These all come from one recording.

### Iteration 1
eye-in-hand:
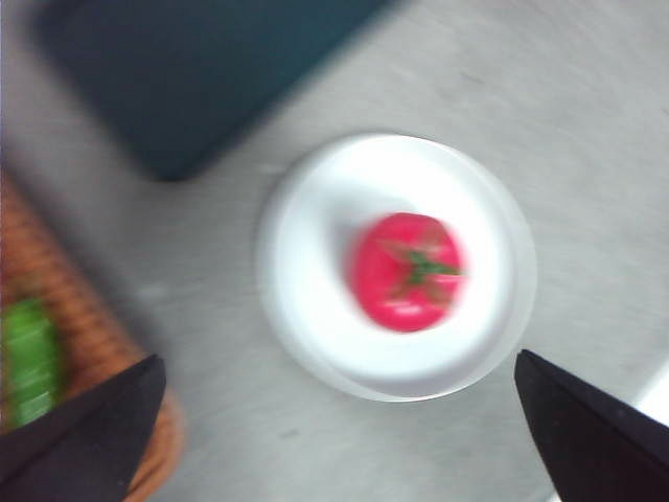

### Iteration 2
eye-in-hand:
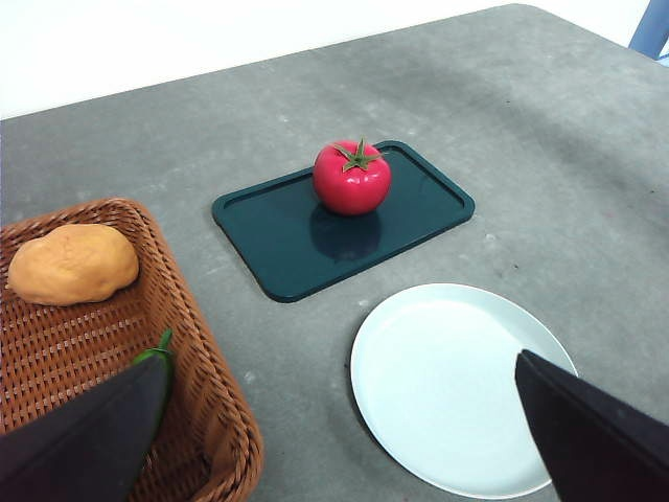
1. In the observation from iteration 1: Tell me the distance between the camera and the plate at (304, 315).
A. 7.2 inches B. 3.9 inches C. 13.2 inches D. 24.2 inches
C.

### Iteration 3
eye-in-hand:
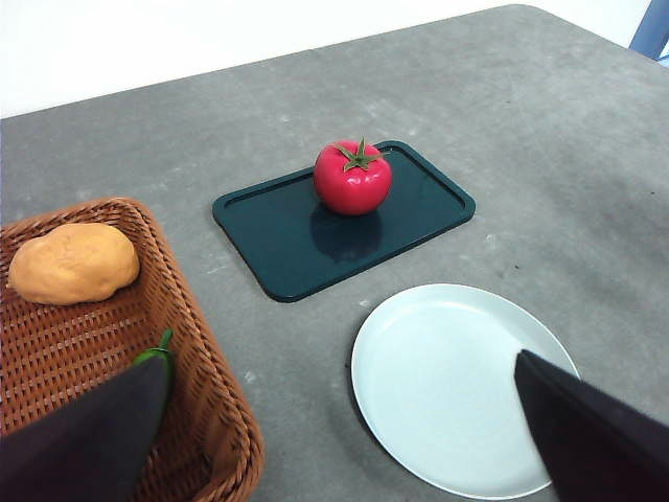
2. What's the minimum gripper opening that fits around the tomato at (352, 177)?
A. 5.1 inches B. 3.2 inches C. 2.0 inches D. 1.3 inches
B.

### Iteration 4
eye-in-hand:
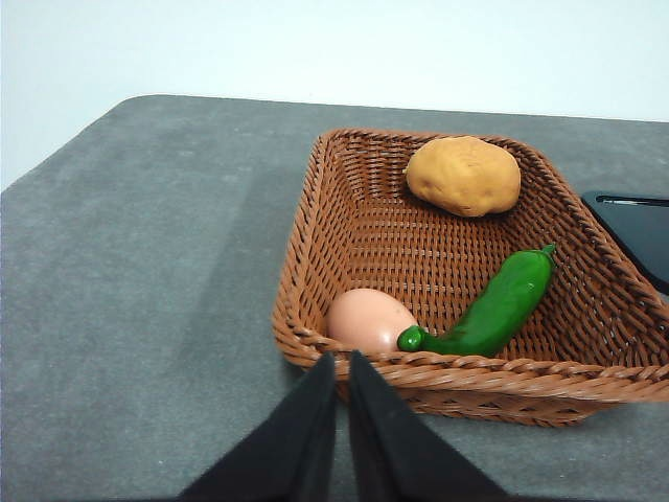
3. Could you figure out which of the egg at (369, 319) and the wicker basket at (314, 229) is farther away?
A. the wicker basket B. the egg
A.
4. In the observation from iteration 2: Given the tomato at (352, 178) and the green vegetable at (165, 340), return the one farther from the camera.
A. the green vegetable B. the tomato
B.
